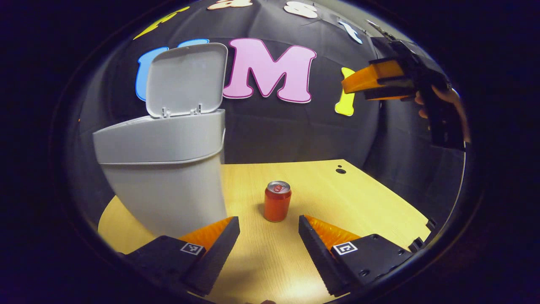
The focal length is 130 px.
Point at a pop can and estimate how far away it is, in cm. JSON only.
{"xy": [276, 201], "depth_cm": 29.6}
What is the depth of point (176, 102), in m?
0.23
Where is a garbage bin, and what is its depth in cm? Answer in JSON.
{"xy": [165, 169], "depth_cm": 10.8}
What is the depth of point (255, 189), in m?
0.46
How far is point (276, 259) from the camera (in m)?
0.21
